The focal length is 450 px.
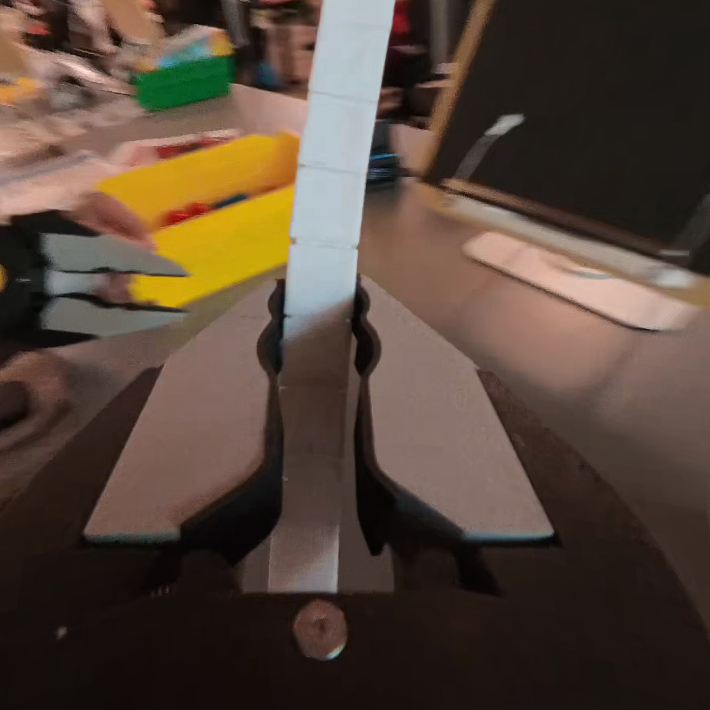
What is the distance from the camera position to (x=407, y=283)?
0.51 meters

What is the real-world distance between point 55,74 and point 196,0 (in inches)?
113.25

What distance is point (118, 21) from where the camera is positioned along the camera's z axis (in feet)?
4.56

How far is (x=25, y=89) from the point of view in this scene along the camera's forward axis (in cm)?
152.5

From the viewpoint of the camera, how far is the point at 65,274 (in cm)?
30.2

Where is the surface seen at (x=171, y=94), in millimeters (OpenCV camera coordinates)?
(-528, -755, 1175)

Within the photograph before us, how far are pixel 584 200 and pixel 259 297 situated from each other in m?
0.37

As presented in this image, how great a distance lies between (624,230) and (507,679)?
0.40 metres

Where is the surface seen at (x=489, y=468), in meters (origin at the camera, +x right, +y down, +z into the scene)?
(0.021, 0.018, 0.077)

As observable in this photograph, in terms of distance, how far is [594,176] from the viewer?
1.255 feet

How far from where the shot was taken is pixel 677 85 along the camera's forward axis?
13.55 inches

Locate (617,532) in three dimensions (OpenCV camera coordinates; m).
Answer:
(0.037, 0.025, 0.070)

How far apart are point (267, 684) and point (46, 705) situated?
0.02 m

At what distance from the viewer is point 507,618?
0.06 metres

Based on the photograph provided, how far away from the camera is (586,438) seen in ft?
1.18

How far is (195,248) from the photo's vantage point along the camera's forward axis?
46.9 centimetres
